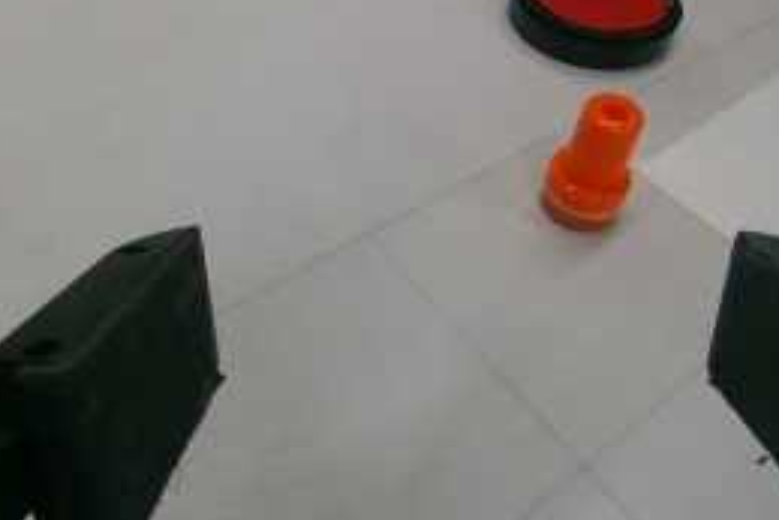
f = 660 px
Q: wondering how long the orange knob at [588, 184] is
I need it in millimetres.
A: 40 millimetres.
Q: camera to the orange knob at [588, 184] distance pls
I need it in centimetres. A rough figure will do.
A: 19 centimetres.
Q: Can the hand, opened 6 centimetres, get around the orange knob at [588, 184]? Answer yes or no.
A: Yes.
